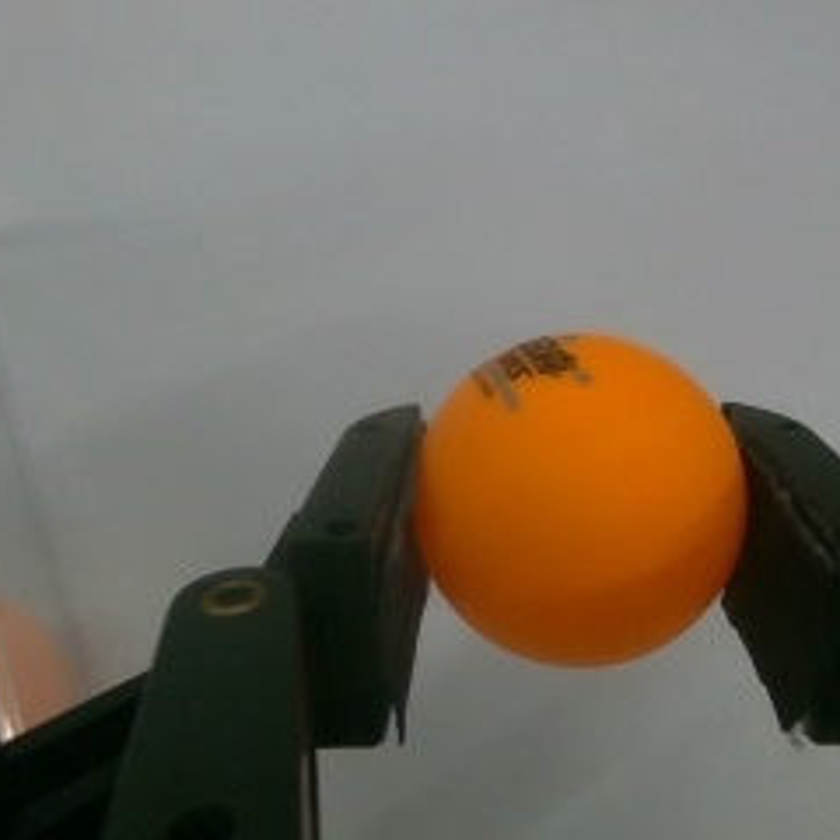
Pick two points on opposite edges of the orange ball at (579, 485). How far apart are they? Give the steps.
Physical span ~ 3.1 cm
Endpoints: (579, 337), (579, 663)
Span in pixels = 663 - 337 = 326 px
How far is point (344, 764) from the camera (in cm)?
15.5
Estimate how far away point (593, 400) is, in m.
0.068
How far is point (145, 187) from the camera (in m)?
0.211
